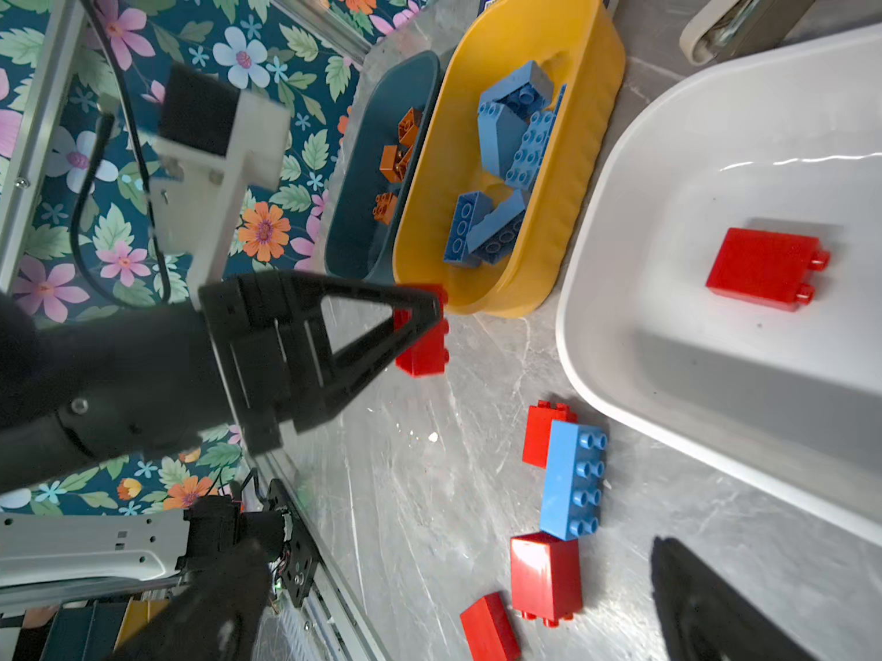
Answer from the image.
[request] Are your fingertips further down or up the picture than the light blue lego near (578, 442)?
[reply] down
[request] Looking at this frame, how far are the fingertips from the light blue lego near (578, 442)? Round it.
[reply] 0.16 m
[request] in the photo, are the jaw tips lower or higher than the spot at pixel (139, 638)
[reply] higher
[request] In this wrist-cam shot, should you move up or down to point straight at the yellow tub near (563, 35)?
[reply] up
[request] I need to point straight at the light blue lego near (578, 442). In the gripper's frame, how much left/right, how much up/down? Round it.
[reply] 0.08 m to the right, then 0.07 m down
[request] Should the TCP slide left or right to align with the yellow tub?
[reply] right
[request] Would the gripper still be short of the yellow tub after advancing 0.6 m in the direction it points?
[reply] no
